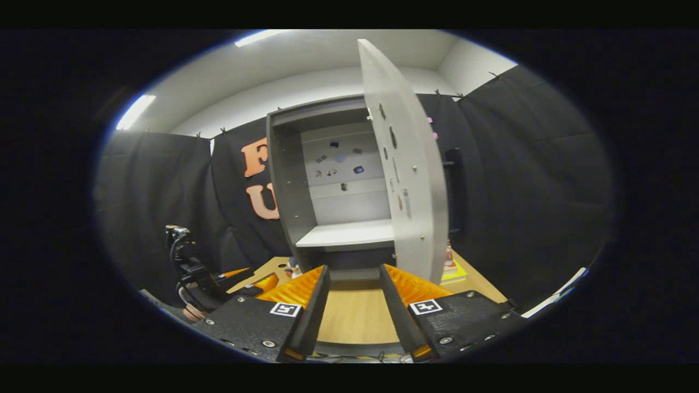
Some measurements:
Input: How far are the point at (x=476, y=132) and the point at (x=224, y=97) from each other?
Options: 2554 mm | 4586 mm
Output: 2554 mm
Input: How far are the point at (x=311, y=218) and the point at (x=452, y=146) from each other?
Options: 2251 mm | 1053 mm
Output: 1053 mm
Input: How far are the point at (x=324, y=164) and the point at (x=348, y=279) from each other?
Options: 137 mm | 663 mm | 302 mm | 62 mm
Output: 663 mm
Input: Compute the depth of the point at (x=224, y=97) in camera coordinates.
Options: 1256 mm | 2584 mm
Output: 1256 mm
